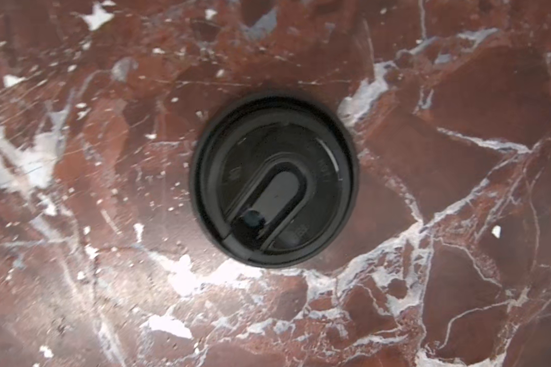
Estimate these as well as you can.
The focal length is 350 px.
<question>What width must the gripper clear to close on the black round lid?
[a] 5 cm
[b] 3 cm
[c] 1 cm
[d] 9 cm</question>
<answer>d</answer>
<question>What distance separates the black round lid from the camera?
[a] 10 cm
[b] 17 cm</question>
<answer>b</answer>
